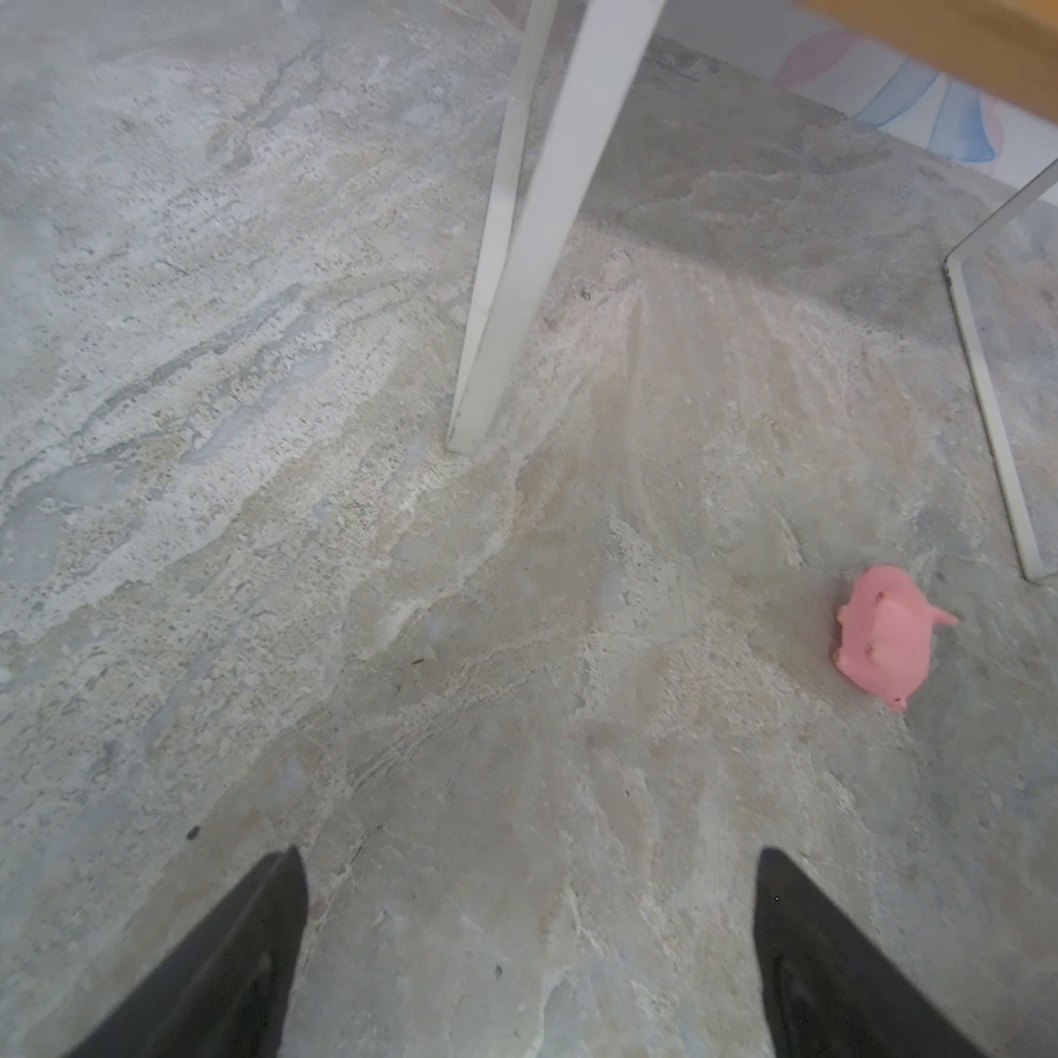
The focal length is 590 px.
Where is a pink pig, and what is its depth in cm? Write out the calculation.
Position in the image: (883, 633)
Endpoints: (856, 684), (916, 586)
Size in pixels = sqrt((916 - 856)^2 + (684 - 586)^2) = 115 px
Actual size ≈ 4.1 cm
Distance = focal length * actual size / size in pixels = 590 * 4.1 / 115 = 21.0 cm
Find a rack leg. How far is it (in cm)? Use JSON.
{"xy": [517, 273], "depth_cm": 15.0}
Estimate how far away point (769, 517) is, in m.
0.25
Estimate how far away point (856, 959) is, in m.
0.07
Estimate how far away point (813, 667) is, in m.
0.23
